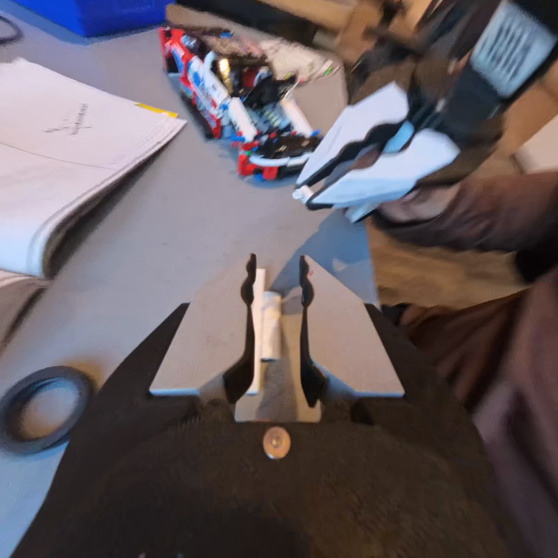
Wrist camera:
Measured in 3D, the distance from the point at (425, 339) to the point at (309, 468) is 12.3 inches.
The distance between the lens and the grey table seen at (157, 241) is 8.3 inches.
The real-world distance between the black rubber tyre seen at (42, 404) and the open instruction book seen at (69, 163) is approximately 8.2 inches.
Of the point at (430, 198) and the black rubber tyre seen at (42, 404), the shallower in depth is the black rubber tyre seen at (42, 404).
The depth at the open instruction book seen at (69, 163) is 8.6 inches.
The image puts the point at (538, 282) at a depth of 9.4 inches.
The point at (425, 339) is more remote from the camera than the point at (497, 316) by 2.0 inches.
